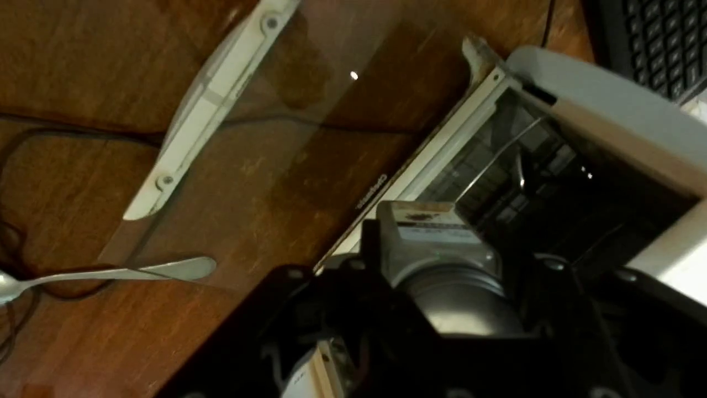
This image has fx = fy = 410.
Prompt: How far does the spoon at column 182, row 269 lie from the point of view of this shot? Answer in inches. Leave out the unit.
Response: 14.0

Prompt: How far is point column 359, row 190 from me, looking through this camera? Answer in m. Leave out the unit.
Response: 0.369

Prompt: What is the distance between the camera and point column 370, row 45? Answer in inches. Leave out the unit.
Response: 11.5

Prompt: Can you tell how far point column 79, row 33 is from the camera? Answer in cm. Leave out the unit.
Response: 23.4

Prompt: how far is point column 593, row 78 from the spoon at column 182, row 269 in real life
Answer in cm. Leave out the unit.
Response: 34.5

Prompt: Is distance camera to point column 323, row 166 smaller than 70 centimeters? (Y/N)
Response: Y

